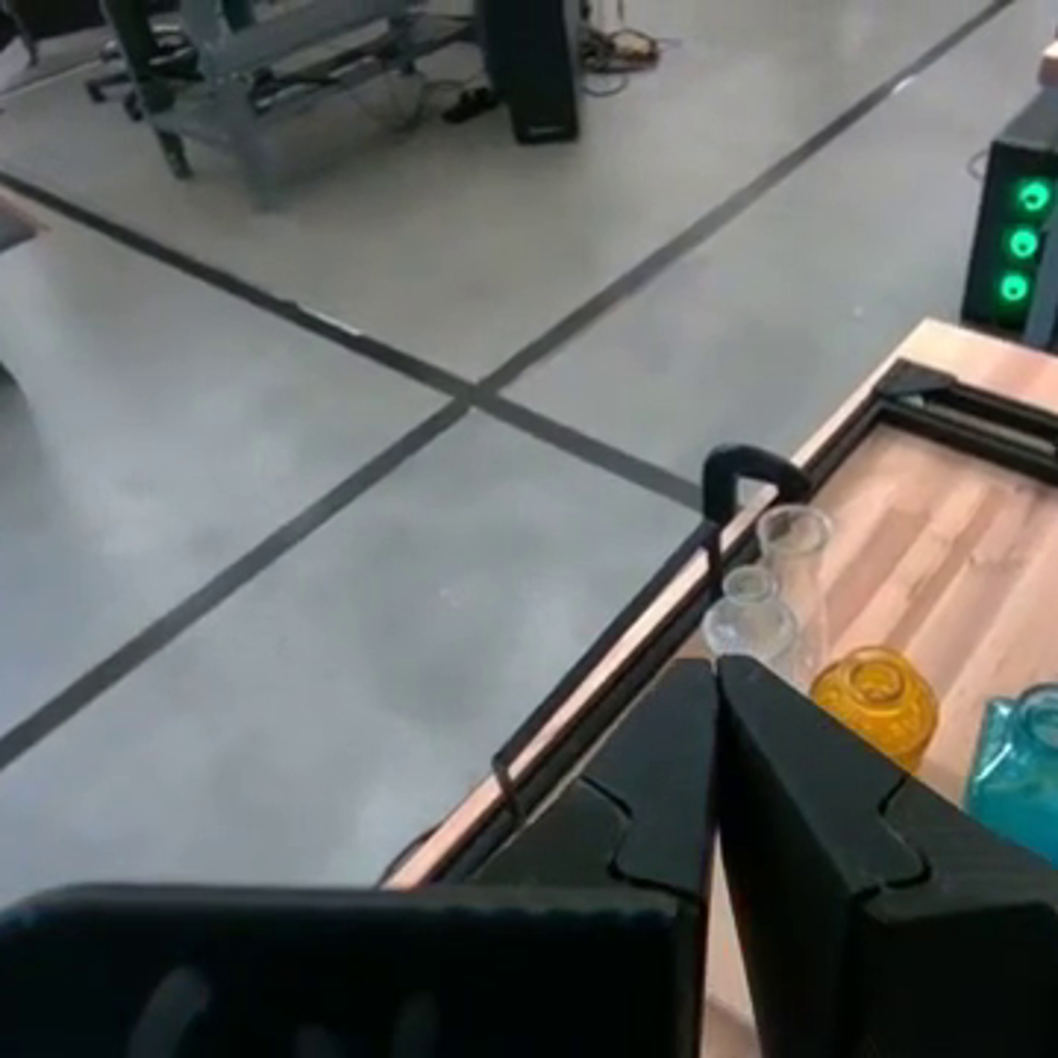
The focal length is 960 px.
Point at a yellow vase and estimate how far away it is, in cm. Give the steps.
Location: (874, 692)
Opposite edges: (835, 663), (932, 733)
Size in pixels = sqrt((932 - 835)^2 + (733 - 663)^2) = 120 px
Real size ≈ 6.6 cm
Depth = focal length * real size / size in pixels = 960 * 6.6 / 120 = 52.8 cm
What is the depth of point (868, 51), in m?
4.13
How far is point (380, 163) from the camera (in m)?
3.55
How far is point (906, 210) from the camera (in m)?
3.06
